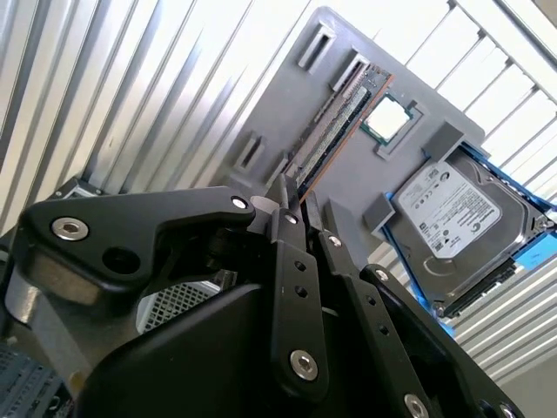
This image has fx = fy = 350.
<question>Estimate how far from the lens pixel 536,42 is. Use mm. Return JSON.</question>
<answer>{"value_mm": 301}</answer>
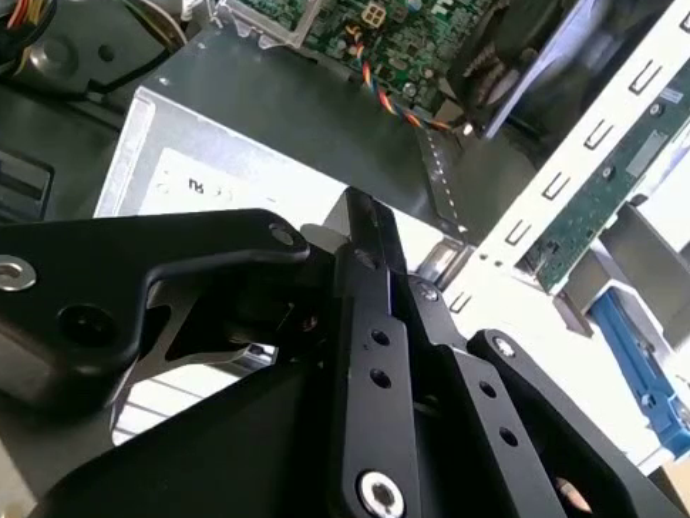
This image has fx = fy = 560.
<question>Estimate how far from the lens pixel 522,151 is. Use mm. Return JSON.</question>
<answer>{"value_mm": 214}</answer>
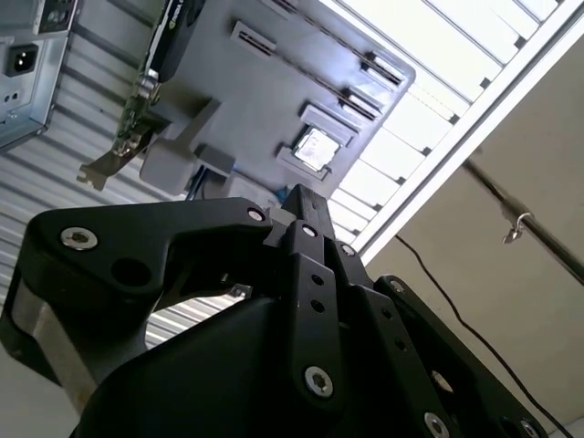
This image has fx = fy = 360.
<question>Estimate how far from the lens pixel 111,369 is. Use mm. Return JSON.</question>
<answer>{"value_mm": 62}</answer>
